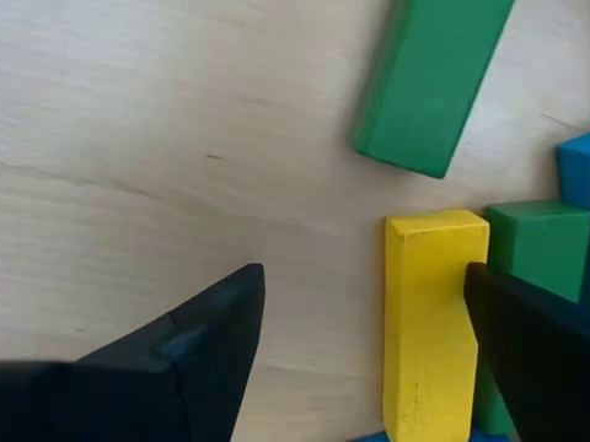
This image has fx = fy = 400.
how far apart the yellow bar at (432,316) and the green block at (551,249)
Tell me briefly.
Approximately 3.7 cm.

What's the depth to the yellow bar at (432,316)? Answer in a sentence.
The yellow bar at (432,316) sits about 10.8 cm away.

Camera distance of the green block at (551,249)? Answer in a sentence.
That's 10.4 cm.

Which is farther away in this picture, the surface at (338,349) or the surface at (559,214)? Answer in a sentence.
The surface at (338,349) is the farther one.

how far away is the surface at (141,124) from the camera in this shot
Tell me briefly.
About 10.3 cm.

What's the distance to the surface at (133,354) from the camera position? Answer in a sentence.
It's 6.3 cm away.

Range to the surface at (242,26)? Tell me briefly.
Close to 9.7 cm.

